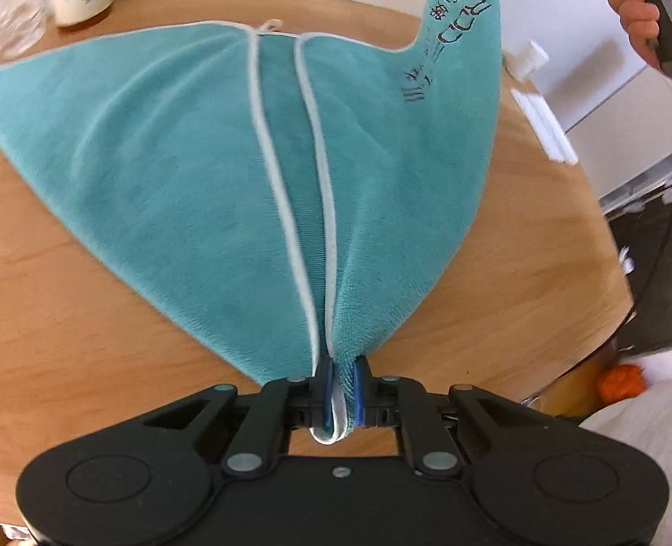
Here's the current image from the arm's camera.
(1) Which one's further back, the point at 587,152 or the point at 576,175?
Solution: the point at 587,152
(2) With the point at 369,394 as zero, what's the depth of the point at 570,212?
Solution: 23 centimetres
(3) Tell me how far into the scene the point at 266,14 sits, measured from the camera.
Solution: 27 centimetres
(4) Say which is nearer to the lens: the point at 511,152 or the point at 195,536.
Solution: the point at 195,536
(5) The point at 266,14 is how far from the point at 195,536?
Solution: 39 centimetres
